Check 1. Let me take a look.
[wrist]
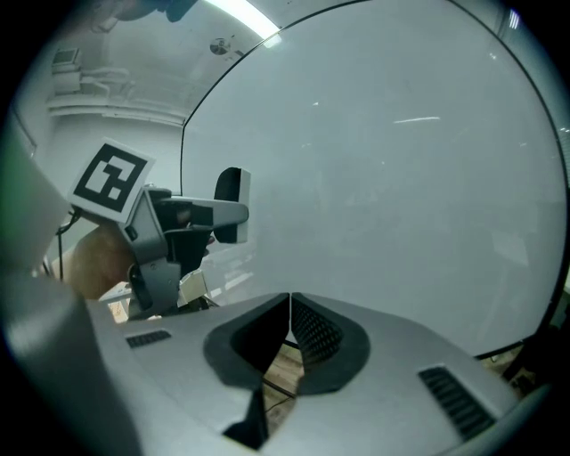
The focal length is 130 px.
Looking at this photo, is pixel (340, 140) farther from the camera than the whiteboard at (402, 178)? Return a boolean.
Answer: true
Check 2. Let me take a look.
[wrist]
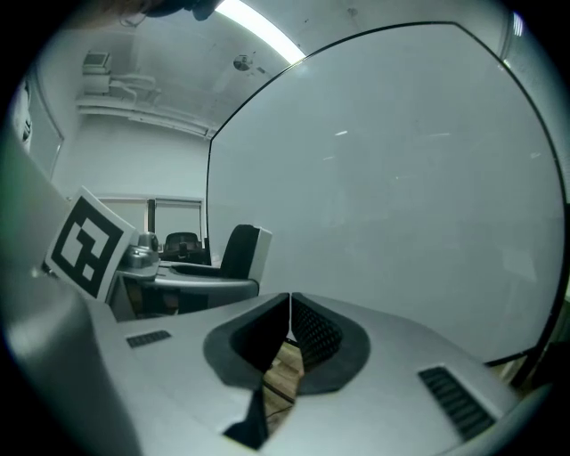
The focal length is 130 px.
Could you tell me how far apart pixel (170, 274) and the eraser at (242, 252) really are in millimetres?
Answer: Roughly 76 mm.
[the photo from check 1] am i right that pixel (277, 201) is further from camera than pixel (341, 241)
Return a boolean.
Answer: true
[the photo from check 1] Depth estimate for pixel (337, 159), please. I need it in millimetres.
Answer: Pixel (337, 159) sits about 174 mm away.
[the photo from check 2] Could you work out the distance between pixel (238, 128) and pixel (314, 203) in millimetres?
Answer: About 457 mm, straight-line.
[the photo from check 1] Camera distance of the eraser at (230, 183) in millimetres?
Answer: About 181 mm.
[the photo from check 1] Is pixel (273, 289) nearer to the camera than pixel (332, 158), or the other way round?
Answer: Pixel (332, 158) is closer.
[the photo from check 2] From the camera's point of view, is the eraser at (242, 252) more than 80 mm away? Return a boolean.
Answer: true
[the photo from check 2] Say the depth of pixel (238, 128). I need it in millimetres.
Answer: 443 mm or so.
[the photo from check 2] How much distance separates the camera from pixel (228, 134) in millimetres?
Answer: Maybe 490 mm.
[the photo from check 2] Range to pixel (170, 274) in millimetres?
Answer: Looks like 91 mm.
